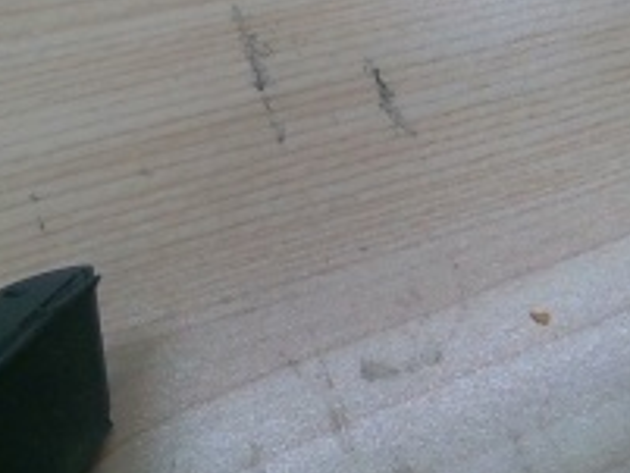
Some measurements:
How distant is the surface at (355, 377) from the surface at (167, 202)?

about 1.7 inches

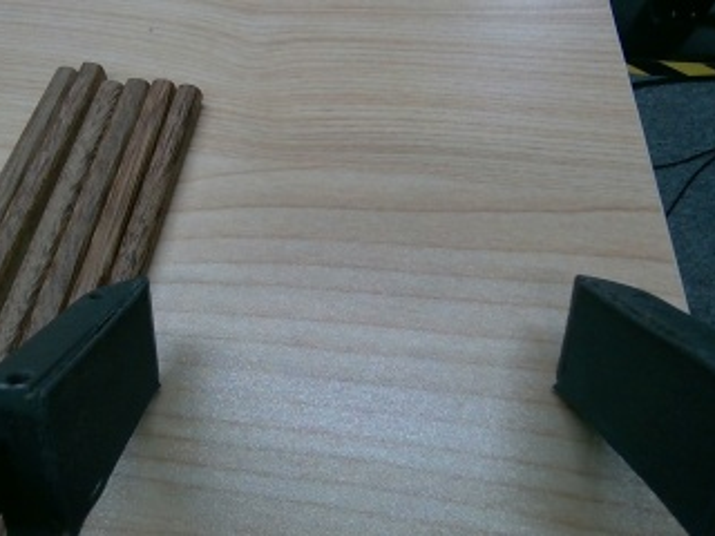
How distant is the surface at (673, 112) from the surface at (7, 280)?

about 46.9 inches

